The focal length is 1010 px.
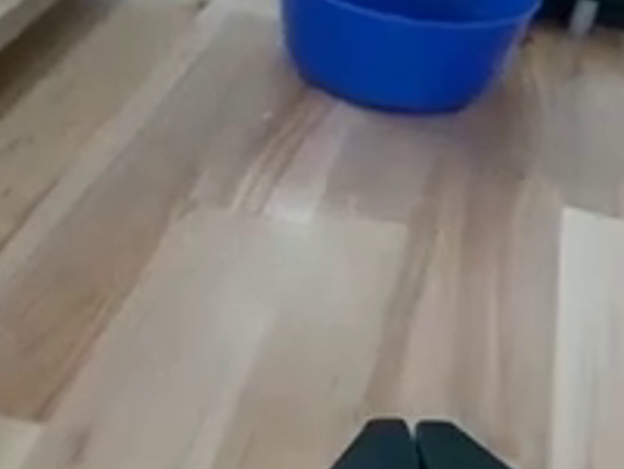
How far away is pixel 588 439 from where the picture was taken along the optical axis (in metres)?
0.29

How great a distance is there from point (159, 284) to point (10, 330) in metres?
0.05

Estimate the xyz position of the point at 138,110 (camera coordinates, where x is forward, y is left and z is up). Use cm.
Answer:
(40.9, 6.9, 4.9)

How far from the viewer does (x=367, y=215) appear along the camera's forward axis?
0.37 m

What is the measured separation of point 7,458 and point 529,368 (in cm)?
15.6

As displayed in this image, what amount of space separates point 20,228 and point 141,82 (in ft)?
0.38

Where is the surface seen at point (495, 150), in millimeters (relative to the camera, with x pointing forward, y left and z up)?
(423, -77, 34)

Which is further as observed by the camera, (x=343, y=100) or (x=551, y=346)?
(x=343, y=100)

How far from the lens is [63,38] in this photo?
45.2cm

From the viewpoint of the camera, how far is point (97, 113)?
0.40 m

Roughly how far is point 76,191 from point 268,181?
71 millimetres

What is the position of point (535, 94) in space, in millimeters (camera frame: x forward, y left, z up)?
(475, -105, 65)

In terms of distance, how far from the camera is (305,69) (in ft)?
1.47

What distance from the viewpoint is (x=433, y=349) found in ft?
1.02

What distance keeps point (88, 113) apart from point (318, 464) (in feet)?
0.65

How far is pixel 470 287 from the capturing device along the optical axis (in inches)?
13.39

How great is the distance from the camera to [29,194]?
1.148 ft

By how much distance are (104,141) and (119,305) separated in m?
0.10

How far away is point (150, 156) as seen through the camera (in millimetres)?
380
